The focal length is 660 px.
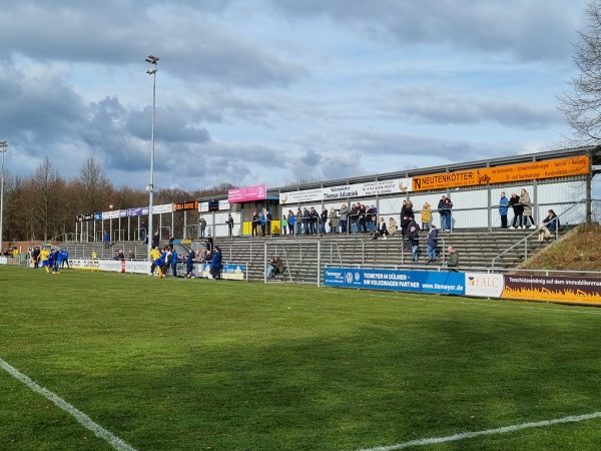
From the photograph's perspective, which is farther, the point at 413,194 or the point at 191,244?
the point at 191,244

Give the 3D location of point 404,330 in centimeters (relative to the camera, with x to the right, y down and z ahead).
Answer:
(228, 230, 1443)

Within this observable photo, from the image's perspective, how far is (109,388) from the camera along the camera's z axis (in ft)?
26.3

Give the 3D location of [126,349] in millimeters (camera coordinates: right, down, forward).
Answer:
(-2949, 2099, 11148)

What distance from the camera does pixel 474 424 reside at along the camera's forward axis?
262 inches

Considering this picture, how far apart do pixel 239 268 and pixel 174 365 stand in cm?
2825

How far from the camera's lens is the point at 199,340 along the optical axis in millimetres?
12453

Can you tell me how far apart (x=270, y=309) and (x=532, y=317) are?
23.9 ft

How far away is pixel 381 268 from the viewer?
98.4 feet

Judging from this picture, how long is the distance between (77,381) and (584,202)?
85.3 feet

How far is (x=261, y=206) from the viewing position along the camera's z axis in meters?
51.8

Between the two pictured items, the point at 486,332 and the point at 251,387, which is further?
the point at 486,332

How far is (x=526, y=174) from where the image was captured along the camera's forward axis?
3073 cm

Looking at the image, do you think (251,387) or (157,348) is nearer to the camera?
(251,387)

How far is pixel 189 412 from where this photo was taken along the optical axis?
6961 mm

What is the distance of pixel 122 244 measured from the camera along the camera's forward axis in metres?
64.1

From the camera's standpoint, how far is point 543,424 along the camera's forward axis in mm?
6645

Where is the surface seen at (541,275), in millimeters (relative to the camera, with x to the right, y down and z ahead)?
(8959, 1844, 24438)

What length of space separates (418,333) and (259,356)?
14.9ft

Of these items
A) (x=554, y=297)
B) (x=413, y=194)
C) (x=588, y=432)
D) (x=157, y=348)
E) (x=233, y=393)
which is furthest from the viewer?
(x=413, y=194)

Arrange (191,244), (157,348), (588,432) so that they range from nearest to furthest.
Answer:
(588,432)
(157,348)
(191,244)

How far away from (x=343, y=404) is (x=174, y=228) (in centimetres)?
7230

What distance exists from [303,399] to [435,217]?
95.1ft
